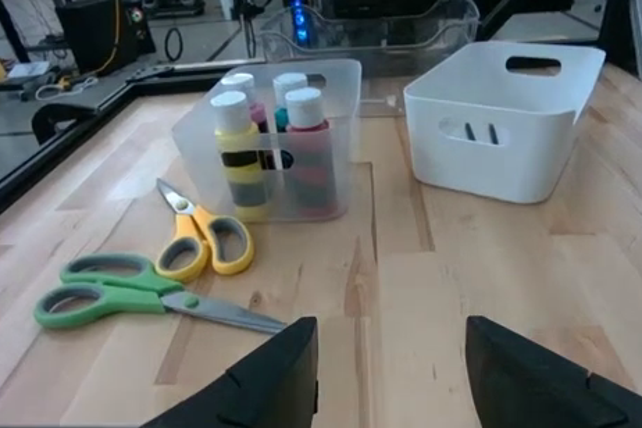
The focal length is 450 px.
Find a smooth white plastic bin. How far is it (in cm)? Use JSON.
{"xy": [455, 164], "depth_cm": 38.1}
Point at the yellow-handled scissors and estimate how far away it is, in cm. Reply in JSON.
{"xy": [202, 228], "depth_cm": 36.9}
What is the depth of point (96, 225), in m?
0.401
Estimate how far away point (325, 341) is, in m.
0.274
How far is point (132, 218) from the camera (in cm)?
40.8
